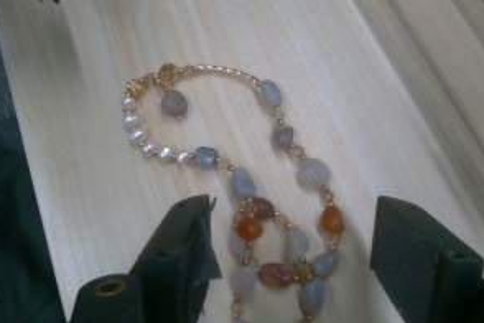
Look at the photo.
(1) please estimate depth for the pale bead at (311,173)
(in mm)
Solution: Looks like 126 millimetres.
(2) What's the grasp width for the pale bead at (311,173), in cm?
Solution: It measures about 1.1 centimetres.
